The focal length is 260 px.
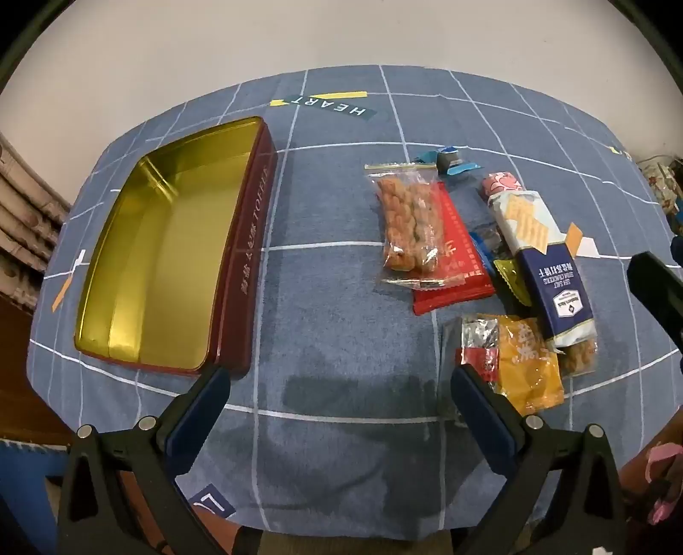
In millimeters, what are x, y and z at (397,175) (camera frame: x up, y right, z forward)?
(87, 43, 183)

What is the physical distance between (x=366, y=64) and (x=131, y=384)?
55.5 cm

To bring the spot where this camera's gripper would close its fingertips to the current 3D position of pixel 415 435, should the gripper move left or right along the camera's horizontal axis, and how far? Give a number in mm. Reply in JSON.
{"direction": "right", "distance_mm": 48}

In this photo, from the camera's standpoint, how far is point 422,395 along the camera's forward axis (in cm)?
15.5

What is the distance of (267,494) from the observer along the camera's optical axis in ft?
0.451

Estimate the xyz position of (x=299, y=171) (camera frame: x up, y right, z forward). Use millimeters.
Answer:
(116, -40, 238)

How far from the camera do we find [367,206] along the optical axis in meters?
0.213

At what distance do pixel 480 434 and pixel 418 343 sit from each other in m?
0.096

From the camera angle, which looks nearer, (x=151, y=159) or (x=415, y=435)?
(x=415, y=435)

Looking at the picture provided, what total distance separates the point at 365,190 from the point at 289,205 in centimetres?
6.8

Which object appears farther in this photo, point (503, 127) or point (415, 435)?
point (503, 127)

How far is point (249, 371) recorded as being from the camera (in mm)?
173

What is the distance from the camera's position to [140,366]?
136mm

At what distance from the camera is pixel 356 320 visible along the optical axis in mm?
179

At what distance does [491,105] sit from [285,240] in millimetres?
358

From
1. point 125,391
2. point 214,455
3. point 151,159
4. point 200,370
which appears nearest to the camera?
point 200,370

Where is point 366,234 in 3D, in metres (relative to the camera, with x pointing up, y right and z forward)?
(0.044, 0.020, 0.203)

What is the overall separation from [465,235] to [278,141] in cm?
22.7

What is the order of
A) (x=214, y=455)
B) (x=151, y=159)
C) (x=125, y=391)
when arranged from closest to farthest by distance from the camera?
(x=214, y=455)
(x=125, y=391)
(x=151, y=159)

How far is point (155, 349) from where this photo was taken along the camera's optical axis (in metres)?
0.185

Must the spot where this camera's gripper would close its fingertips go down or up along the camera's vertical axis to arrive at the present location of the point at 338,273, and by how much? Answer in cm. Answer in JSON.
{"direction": "up", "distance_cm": 4.7}

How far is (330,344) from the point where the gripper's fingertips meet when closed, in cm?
4.5

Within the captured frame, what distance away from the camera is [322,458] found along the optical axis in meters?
0.146

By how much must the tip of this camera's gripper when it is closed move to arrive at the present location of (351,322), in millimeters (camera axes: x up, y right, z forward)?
(13, 8, 48)

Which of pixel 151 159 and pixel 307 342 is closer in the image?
pixel 307 342

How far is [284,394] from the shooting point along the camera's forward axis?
0.165 metres

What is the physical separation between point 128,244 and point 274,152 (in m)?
0.195
